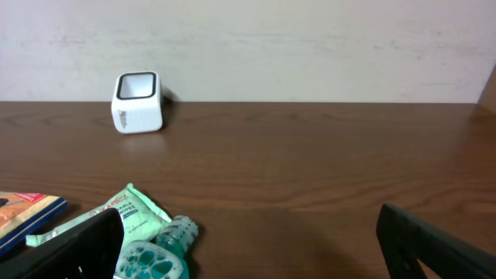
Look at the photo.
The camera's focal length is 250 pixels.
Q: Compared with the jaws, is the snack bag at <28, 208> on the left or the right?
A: left
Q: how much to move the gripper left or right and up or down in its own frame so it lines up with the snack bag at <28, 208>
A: 23.5 cm left, 10.9 cm down
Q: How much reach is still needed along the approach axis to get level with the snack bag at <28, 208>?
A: 13.9 cm
